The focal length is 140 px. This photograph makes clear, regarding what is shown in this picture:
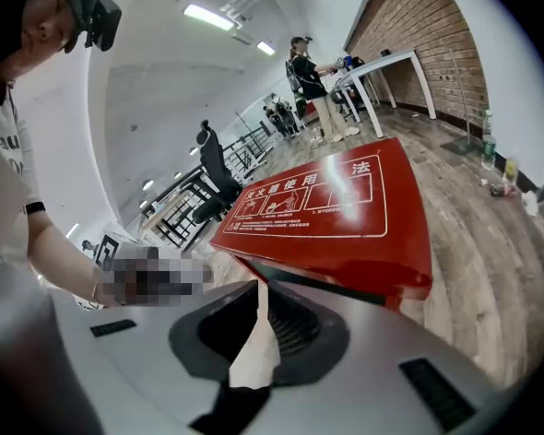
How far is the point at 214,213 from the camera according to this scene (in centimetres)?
117.2

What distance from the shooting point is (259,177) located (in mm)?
2873

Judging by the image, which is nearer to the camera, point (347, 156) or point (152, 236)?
point (347, 156)

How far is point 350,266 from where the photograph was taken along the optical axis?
11.2 cm

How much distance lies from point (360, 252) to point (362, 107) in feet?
11.328

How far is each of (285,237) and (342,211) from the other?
3.01 inches

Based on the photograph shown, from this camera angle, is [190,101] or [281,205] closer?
[281,205]

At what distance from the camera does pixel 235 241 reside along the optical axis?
0.820 ft

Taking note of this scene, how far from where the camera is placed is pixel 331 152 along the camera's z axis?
1646mm

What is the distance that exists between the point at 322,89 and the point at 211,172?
1849 mm

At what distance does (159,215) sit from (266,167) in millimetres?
2606

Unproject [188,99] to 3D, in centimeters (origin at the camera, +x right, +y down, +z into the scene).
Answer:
(-270.9, -390.8, 329.5)

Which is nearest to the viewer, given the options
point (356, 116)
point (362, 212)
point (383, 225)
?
point (383, 225)

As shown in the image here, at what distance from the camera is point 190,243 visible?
2.292m

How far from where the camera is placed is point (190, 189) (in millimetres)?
1418

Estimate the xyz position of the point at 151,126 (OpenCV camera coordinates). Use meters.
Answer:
(-3.746, -2.864, 2.993)

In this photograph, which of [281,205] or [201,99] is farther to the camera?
[201,99]

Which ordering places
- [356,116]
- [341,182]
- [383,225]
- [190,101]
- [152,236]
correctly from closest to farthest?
[383,225] → [341,182] → [152,236] → [356,116] → [190,101]

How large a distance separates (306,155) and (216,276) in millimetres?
2146

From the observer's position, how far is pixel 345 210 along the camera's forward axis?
0.470 ft

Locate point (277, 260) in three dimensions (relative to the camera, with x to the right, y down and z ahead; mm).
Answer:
(8, 52, 166)

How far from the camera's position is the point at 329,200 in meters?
0.165

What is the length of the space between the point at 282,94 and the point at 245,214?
254.91 inches
